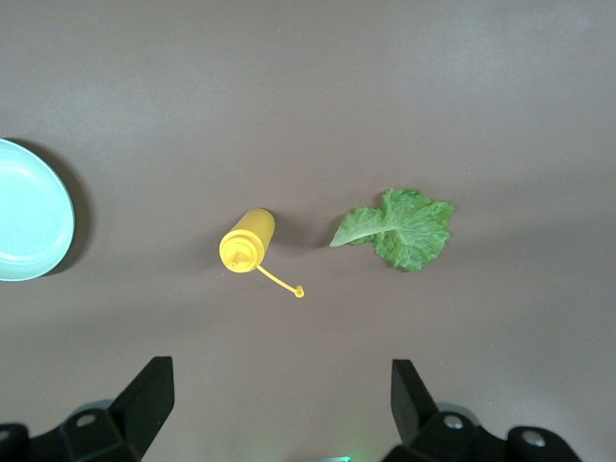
Prompt: If the yellow squeeze bottle at [244, 244]'s image x-coordinate (increasing rightward) were mistakenly reported using the leaf's, would the value be too small or too large?
Response: too large

Prompt: A list of the two items meant to run from left to right was accidentally written right to left. Which item heads that mistaken list, the leaf or the yellow squeeze bottle at [244, 244]?
Response: the leaf

